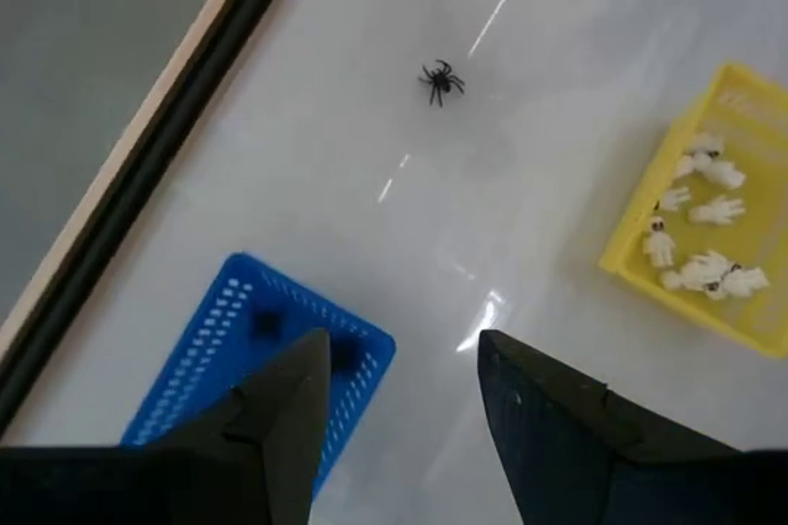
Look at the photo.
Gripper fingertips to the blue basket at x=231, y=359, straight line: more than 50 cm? No.
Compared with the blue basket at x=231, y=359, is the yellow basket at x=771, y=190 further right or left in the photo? Right.
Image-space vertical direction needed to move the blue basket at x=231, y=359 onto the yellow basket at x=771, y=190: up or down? Up.
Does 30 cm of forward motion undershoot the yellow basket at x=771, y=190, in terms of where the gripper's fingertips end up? No.
